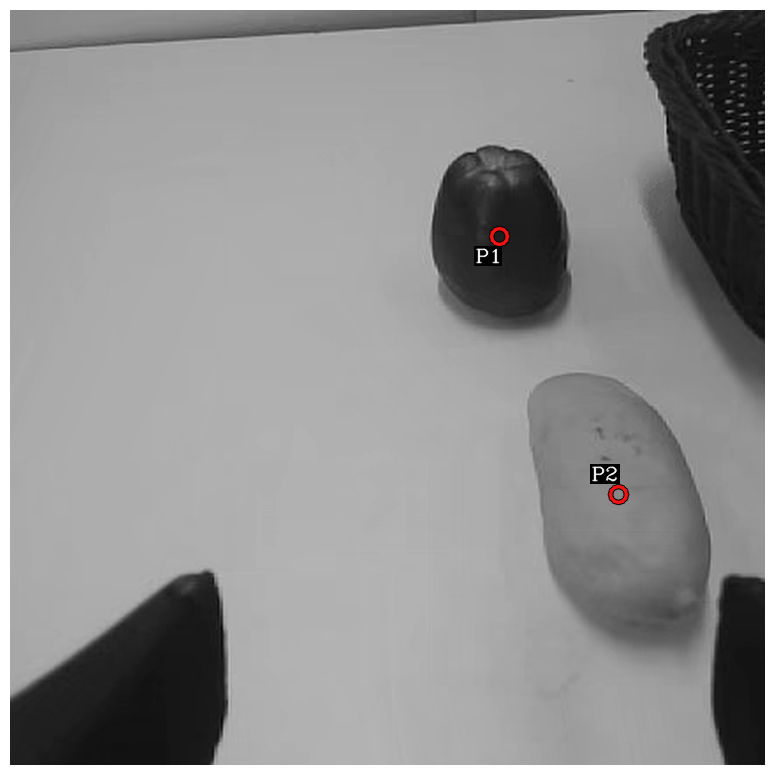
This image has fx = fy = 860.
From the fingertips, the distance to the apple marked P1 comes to 35 cm.
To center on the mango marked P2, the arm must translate right.
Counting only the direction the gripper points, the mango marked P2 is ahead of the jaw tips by 20 cm.
